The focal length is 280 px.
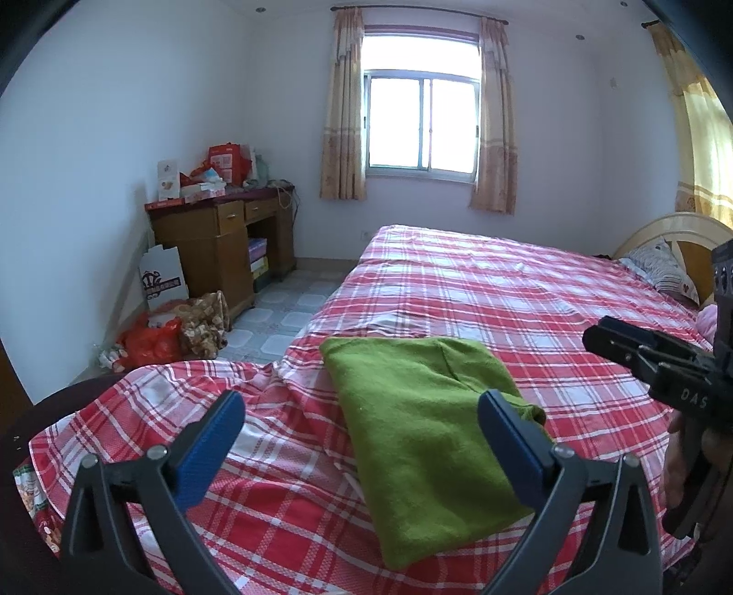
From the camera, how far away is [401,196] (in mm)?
2114

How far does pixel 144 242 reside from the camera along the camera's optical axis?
1301mm

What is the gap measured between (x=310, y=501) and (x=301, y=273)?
226.7cm

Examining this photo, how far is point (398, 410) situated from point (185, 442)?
0.655 feet

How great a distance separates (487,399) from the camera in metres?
0.098

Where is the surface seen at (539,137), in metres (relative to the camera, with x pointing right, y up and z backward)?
(1.503, 1.452, -1.630)

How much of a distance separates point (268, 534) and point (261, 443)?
0.320ft

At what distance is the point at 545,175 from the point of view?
5.770 ft

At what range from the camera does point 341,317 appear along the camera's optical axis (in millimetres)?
522

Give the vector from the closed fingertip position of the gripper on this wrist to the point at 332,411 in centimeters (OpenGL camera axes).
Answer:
(-2.9, -7.7, -16.8)

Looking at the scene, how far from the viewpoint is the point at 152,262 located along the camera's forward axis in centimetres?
130.1

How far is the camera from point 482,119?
5.506ft

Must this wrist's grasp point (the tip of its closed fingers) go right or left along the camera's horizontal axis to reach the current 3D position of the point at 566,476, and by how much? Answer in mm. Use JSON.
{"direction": "right", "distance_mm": 57}

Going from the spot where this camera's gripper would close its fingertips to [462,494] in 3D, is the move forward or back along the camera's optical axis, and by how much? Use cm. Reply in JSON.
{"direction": "forward", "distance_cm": 4.4}

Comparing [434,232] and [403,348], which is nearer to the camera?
[403,348]

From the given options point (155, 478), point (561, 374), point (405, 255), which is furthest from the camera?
point (405, 255)

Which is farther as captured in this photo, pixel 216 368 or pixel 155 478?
pixel 216 368

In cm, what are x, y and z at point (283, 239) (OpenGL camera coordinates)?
(-60.2, 58.0, -215.5)

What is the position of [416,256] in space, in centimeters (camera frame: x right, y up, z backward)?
(19.0, 18.0, -90.0)

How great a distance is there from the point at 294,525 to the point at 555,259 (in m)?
1.424

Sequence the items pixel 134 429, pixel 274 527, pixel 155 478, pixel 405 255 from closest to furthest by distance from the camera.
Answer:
pixel 155 478
pixel 274 527
pixel 134 429
pixel 405 255

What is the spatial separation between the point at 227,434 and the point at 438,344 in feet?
1.015

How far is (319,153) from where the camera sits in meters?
2.052

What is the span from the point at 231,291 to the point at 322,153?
1321 millimetres

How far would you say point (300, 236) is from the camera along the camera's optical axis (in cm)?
237.2

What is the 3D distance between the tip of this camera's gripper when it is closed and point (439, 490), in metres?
0.132

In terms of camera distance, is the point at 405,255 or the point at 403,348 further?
the point at 405,255
